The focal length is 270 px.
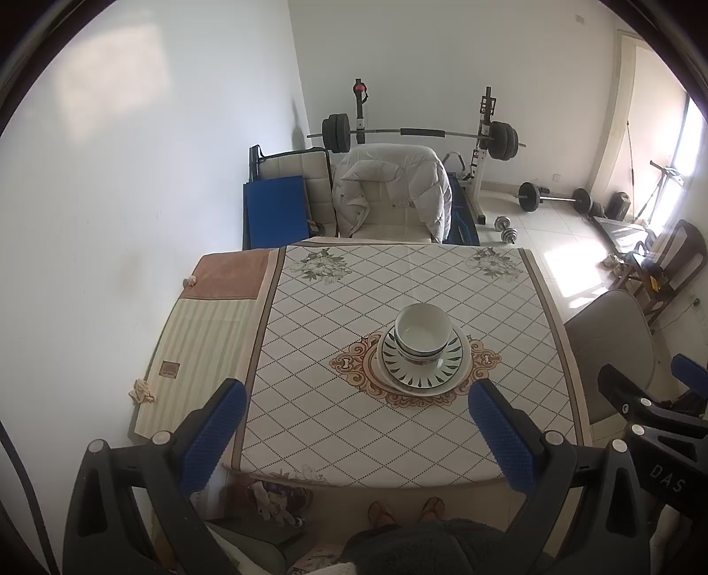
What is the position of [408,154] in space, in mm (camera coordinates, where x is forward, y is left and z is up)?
(1114, -245, 681)

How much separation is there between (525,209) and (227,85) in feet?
8.367

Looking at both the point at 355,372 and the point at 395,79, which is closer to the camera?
the point at 355,372

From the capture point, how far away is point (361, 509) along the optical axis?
0.933m

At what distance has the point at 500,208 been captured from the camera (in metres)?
2.148

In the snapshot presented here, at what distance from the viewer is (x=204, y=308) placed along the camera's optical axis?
0.763m

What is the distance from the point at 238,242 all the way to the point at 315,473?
1.067 meters

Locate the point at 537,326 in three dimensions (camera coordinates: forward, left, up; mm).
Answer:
(625, -500, -70)

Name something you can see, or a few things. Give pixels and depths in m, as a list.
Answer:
- plain white plate (386, 378): 0.549 m
- tabletop (309, 434): 0.524 m
- leaf-patterned plate (451, 369): 0.547 m

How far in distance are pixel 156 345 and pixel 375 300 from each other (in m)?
0.699

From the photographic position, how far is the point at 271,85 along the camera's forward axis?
1242 millimetres

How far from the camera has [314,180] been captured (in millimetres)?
1280

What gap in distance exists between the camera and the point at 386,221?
1.369 metres

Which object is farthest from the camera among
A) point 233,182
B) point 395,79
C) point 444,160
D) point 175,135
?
point 444,160

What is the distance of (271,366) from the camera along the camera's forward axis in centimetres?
62.9

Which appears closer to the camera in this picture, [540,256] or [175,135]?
[175,135]

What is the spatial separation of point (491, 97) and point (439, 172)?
4.496 ft

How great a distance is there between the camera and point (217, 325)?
71.9cm
